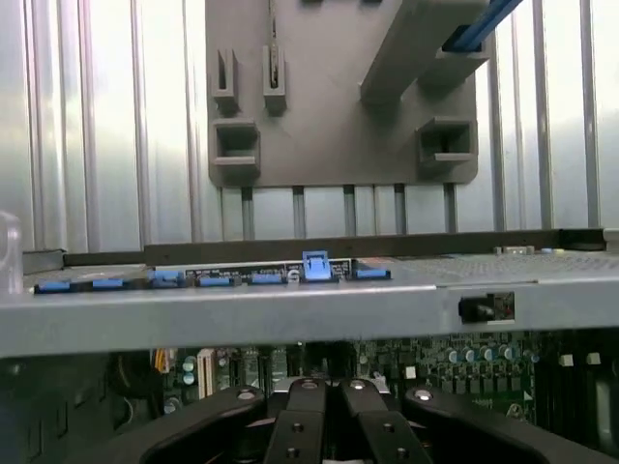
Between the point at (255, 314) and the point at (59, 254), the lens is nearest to the point at (255, 314).
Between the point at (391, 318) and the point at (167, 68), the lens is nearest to the point at (391, 318).
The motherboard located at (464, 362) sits 281 millimetres from the camera.
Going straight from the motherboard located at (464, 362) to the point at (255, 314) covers 215 millimetres.
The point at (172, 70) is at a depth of 291 millimetres.
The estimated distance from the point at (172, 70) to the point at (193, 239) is 132 millimetres.
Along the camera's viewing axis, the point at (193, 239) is 291 millimetres out.
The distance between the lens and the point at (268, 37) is 287 millimetres.
